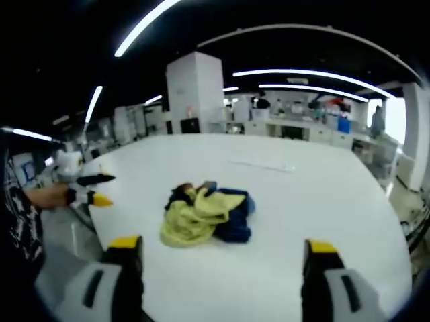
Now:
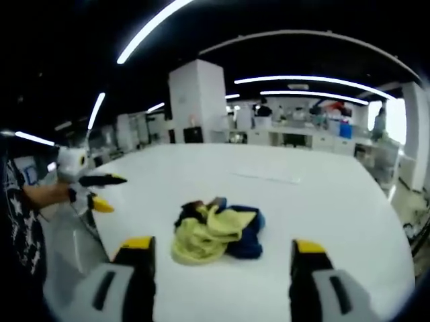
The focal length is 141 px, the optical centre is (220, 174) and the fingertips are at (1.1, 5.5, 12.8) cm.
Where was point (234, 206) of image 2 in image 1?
[222, 189]
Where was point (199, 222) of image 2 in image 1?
[187, 204]
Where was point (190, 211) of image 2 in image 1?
[179, 194]
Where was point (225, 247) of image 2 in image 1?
[213, 230]
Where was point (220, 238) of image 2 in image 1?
[207, 219]
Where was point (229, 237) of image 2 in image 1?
[216, 219]
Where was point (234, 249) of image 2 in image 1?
[222, 232]
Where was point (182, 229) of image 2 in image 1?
[171, 212]
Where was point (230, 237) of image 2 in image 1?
[217, 218]
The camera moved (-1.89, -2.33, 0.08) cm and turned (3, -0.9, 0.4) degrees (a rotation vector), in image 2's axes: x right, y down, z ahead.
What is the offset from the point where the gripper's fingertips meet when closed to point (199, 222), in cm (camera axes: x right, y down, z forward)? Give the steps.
Same point in image 1: (187, 204)
Lens distortion: too large to triangulate
Depth ≈ 29.4 cm
Right of the camera ≈ -4.6 cm
Down from the camera ≈ 10.6 cm
Offset = (right, down, depth) − fingertips = (-4.6, 10.6, 29.4) − (1.1, 5.5, 12.8) = (-5.7, 5.1, 16.6) cm
Between the fingers? no
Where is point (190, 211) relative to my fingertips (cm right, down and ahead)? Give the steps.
Same point in image 1: (179, 194)
Lens distortion: small
Corrected for the turn = (179, 194) rotated by (-3, 0.9, -0.4) degrees = (181, 202)
Disparity in x = 181 − 190 = -9 px, too small to triangulate
Depth ≈ 31.8 cm
Right of the camera ≈ -7.0 cm
Down from the camera ≈ 8.8 cm
Offset = (right, down, depth) − fingertips = (-7.0, 8.8, 31.8) − (1.1, 5.5, 12.8) = (-8.1, 3.3, 19.0) cm
Between the fingers? no
